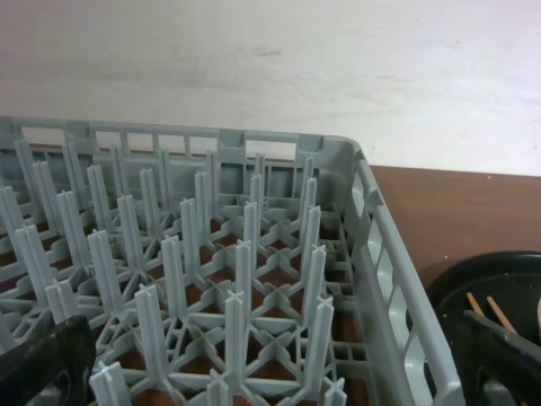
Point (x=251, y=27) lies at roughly 53.2 centimeters from the camera.
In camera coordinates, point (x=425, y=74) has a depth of 54.6 centimeters.
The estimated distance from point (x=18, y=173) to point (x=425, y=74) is 59.0 centimeters.
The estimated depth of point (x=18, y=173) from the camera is 48.2 centimeters.
